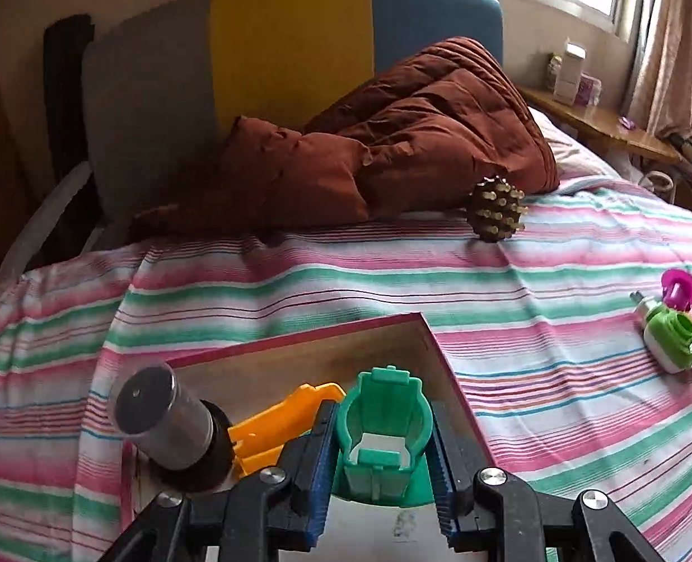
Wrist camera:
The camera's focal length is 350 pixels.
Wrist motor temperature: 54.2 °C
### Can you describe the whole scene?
A gripper holds a green plastic piece above a shallow box that contains an orange plastic piece and a clear cylindrical container. Behind it are a spiky ball and a reddish-brown quilted cover, with a colourful toy off to the right. A wooden surface with small items on it stands near a curtain in the background.

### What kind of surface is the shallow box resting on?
A bed with a striped sheet

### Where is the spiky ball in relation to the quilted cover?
The spiky ball is next to the quilted cover.

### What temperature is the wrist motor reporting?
The wrist motor is reporting 54.2 °C.

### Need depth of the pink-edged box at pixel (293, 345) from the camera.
roughly 0.200 meters

